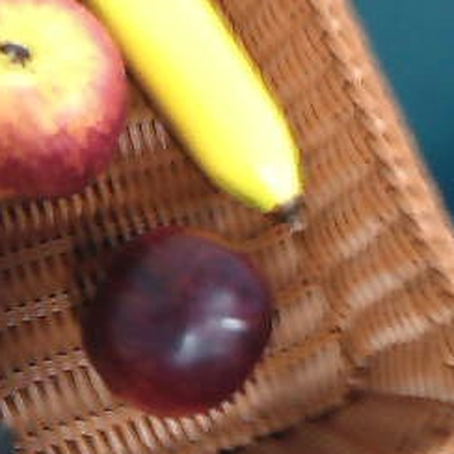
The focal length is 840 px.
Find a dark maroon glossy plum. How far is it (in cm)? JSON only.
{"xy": [179, 322], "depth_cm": 24.9}
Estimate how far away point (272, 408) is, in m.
0.307
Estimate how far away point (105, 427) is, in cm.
29.3
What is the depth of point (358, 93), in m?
0.295
